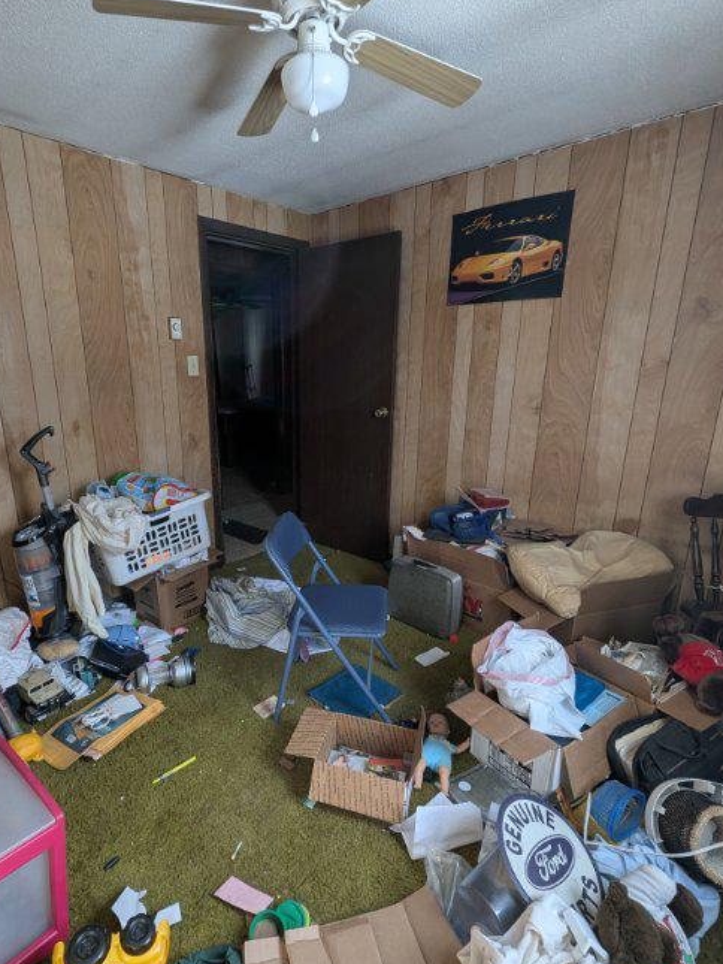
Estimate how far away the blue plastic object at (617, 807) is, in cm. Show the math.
Edge pixels: (614, 779), (614, 842)
Real span ≈ 18.6 cm
Apparent span = 842 - 779 = 63 px
Focal length ≈ 500 px
Depth = focal length * real span / apparent span = 500 * 18.6 / 63 = 147.6 cm
